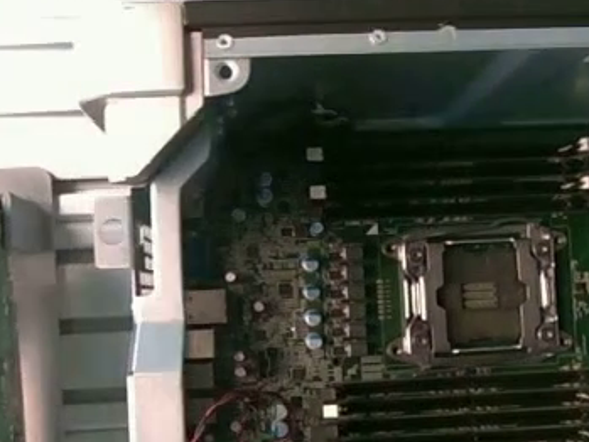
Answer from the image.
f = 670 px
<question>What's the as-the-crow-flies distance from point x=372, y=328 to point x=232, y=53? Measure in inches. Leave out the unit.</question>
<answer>7.5</answer>
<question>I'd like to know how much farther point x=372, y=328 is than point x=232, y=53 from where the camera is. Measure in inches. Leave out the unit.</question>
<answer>5.5</answer>
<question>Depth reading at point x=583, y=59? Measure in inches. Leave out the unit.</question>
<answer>10.8</answer>
